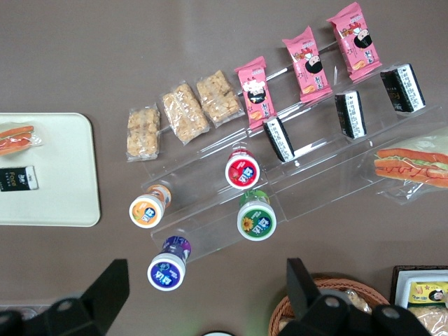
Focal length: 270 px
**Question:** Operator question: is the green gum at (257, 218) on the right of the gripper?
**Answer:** Yes.

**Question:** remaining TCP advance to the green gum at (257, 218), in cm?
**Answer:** 21.7 centimetres.

